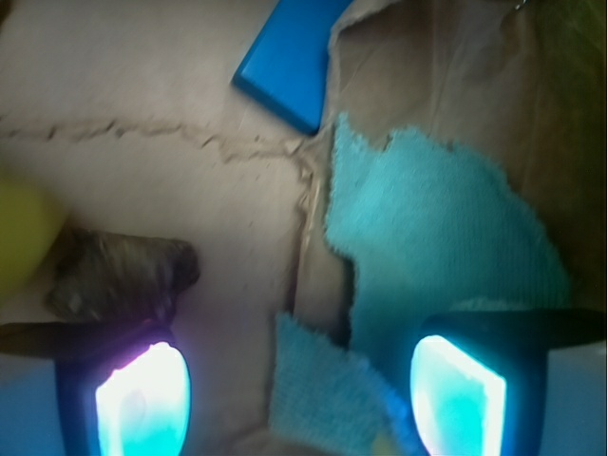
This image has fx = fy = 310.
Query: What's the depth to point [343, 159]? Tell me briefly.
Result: Close to 10.4 cm.
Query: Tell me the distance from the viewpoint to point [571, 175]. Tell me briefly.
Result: Approximately 9.3 cm.
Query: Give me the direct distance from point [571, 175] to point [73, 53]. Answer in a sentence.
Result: It's about 16.2 cm.
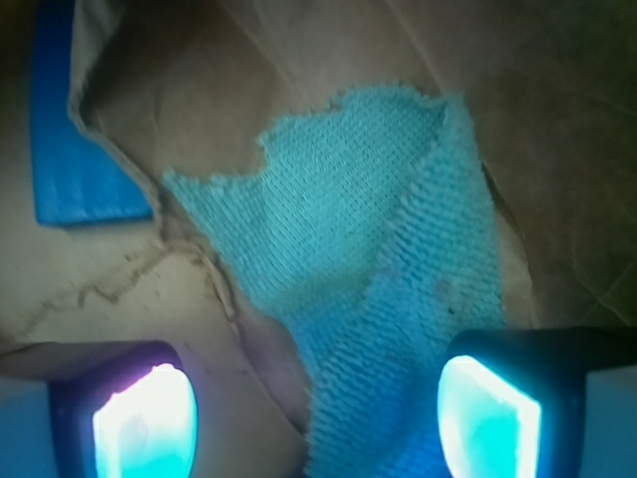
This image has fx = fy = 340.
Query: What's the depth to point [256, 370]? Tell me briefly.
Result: Close to 9.5 cm.
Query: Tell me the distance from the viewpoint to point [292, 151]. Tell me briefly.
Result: Approximately 9.8 cm.
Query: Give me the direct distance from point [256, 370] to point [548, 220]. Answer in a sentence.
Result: It's about 8.4 cm.
